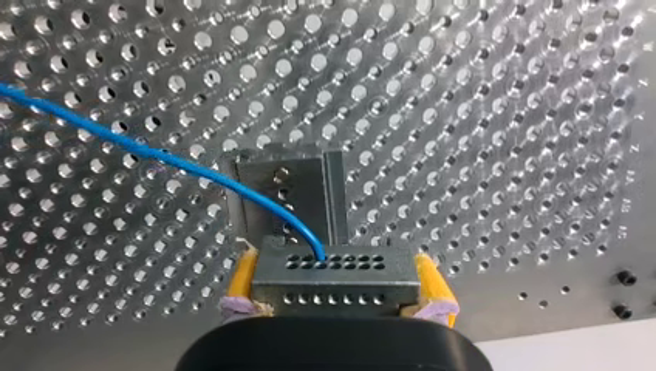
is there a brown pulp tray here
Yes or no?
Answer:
no
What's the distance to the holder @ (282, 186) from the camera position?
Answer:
approx. 17 cm
